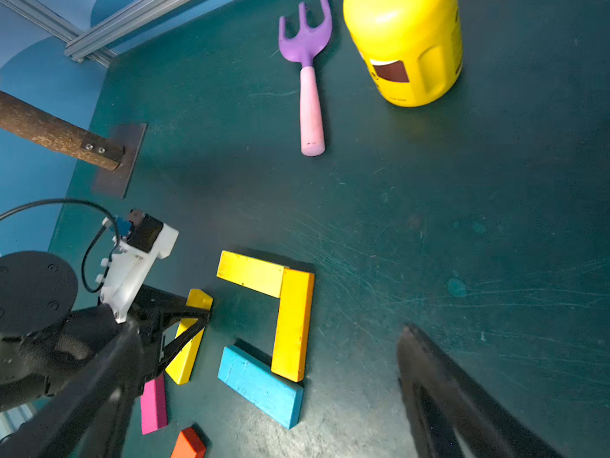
> Please estimate how far the long yellow block at pixel 258,275 lies from the teal block at pixel 272,393.
10.1 cm
> Not the length, the width: how wide is the teal block at pixel 272,393?
3.4 cm
> Give an estimate of the overall length of the teal block at pixel 272,393.
9.2 cm
